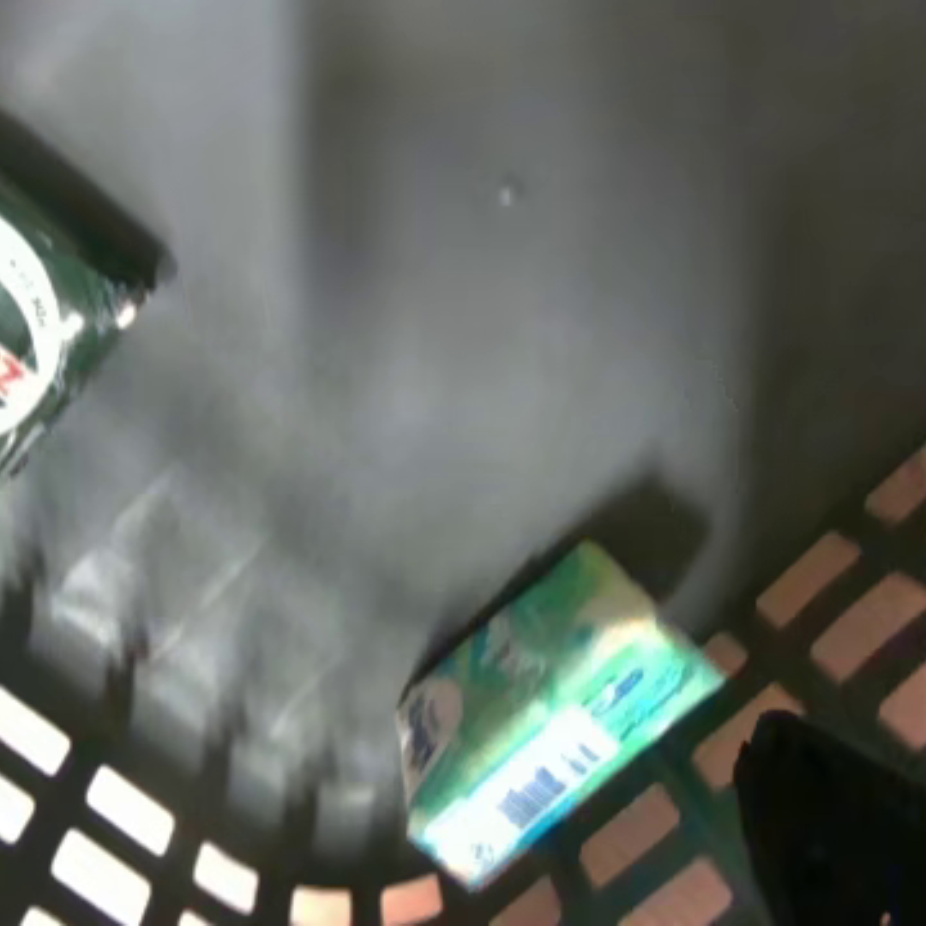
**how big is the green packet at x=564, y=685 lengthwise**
Approximately 7.6 centimeters

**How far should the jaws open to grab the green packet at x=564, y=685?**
Approximately 4.9 centimeters

